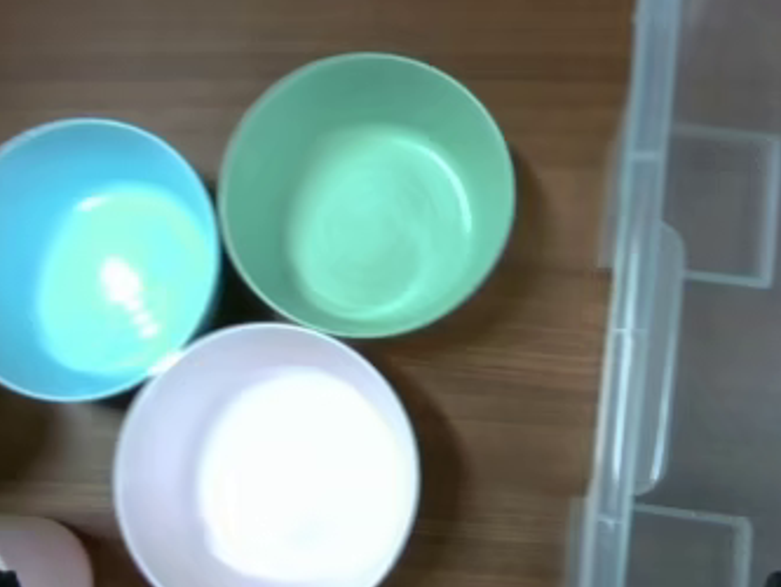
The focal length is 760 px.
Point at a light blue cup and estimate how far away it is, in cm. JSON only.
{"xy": [80, 240], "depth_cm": 36.0}
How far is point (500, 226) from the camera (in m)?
0.305
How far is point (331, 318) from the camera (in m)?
0.334
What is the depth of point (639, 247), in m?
0.209
